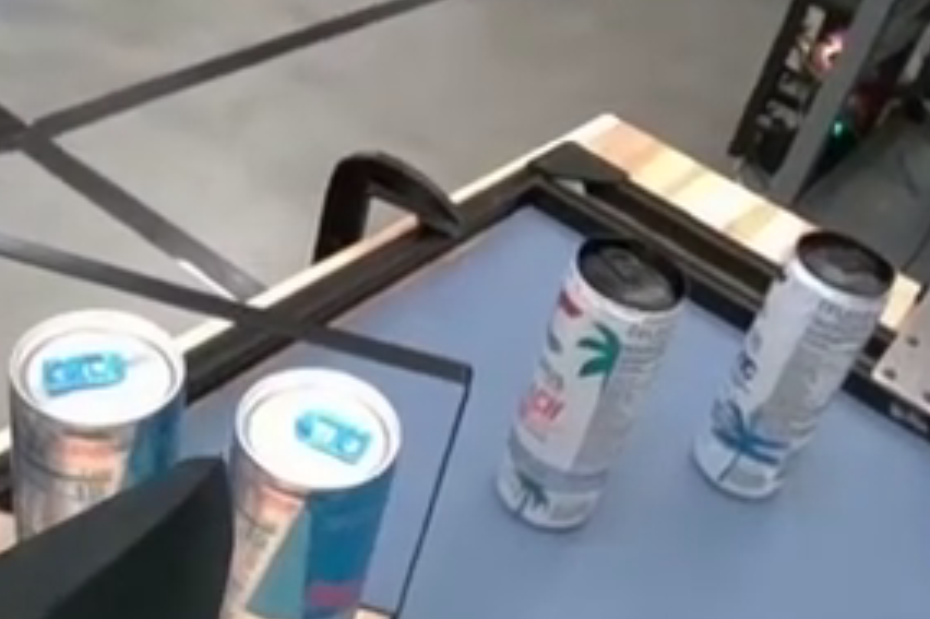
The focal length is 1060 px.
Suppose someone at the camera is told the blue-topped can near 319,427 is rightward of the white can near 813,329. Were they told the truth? no
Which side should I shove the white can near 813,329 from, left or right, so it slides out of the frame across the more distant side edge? right
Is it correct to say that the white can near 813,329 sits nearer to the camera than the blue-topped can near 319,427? no
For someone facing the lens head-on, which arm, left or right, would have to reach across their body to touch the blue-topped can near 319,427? left
